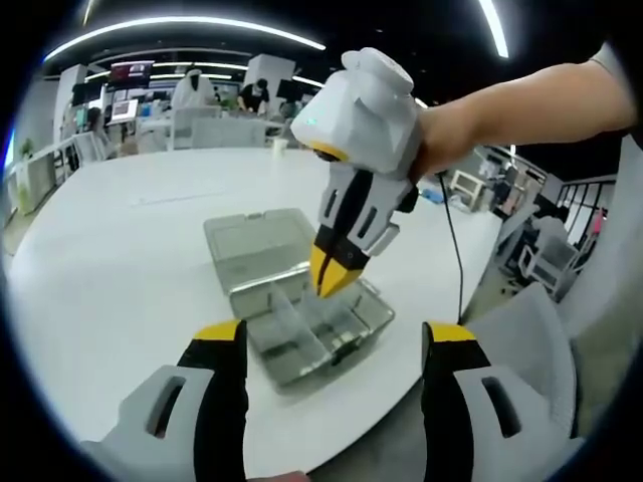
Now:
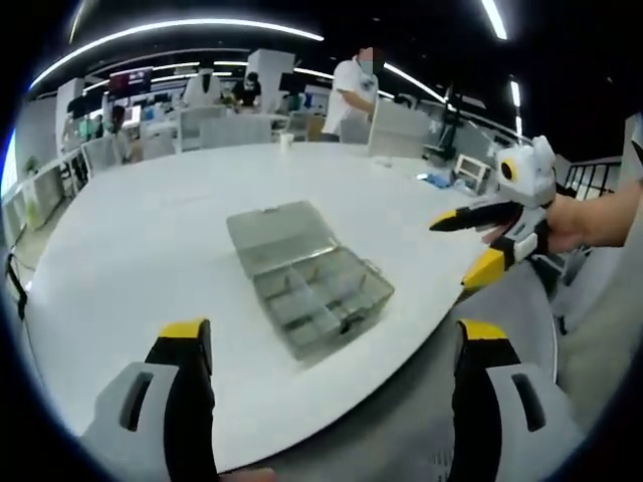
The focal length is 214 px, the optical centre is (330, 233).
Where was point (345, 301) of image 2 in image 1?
[337, 326]
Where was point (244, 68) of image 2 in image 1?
[244, 73]
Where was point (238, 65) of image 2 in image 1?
[238, 69]
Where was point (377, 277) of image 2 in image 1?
[375, 300]
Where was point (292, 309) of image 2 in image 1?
[274, 333]
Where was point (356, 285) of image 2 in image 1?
[350, 308]
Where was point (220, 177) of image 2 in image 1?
[207, 178]
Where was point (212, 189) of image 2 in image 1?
[197, 190]
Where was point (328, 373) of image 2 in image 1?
[315, 410]
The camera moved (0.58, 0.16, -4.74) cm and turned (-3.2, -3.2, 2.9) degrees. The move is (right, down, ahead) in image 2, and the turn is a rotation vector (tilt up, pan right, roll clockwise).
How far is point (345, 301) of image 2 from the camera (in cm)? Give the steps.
Match in image 1: (337, 326)
Lens distortion: too large to triangulate
Estimated depth ≈ 31.4 cm
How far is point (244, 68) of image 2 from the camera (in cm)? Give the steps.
Match in image 1: (244, 73)
Lens distortion: too large to triangulate
Estimated depth ≈ 375.2 cm
